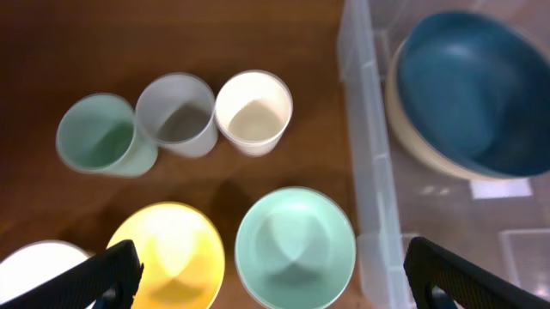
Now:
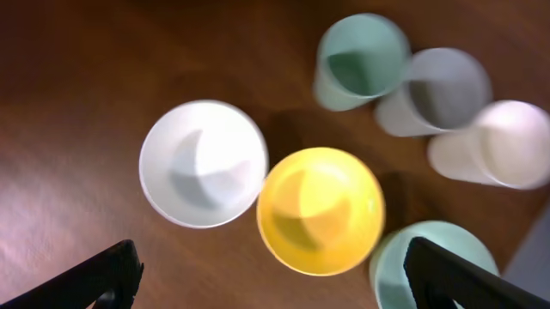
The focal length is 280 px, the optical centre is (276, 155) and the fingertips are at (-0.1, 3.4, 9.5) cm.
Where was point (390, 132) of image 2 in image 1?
[197, 156]
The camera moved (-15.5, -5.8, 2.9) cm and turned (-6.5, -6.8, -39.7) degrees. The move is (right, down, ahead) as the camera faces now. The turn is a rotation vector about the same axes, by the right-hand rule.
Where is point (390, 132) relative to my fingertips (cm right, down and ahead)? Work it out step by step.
Match in image 1: (197, 156)
Lens distortion: small
Corrected for the turn = (197, 156) rotated by (6.5, 6.8, 39.7) degrees = (256, 87)
Disparity in x = 256 - 390 = -134 px
Pixels from centre = 256 - 276 = -20 px
Depth = (focal length * move right - pixels from centre * move ahead) / disparity = (280 * (-15.5) - (-20) * 2.9) / (-134) = (-4340 - (-58)) / (-134) = -4282 / (-134) = 32.0 cm
Right of the camera = (x - centre x) * depth / focal length = (390 - 276) * 32.0 / 280 = 13.0 cm
Down from the camera = (y - centre y) * depth / focal length = (132 - 155) * 32.0 / 280 = -2.6 cm
From the fingertips = (right, down, depth) - fingertips = (13.0, -2.6, 32.0) - (-0.1, 3.4, 9.5) = (13.1, -6.0, 22.5) cm
Is that point where the fingertips would close? no
